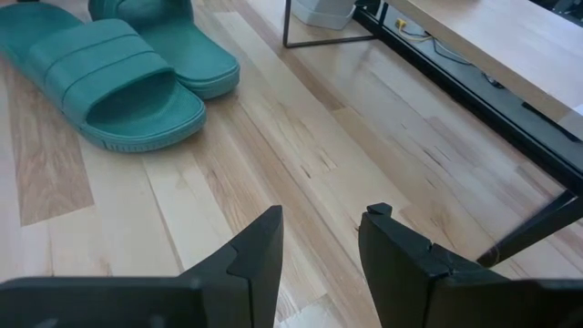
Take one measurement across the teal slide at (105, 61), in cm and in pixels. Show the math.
Actual size ≈ 10.1 cm
Endpoints: (59, 109), (136, 31)
Size in pixels = √((136 − 59)² + (109 − 31)²) = 110 px
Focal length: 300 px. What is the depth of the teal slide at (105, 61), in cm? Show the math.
Distance = focal length × actual size ÷ size in pixels = 300 × 10.1 ÷ 110 = 27.5 cm
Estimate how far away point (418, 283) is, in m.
0.064
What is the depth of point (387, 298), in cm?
7.9
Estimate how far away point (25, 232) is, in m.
0.209
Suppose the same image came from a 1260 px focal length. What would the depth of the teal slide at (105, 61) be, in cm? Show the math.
Distance = focal length × actual size ÷ size in pixels = 1260 × 10.1 ÷ 110 = 115.7 cm
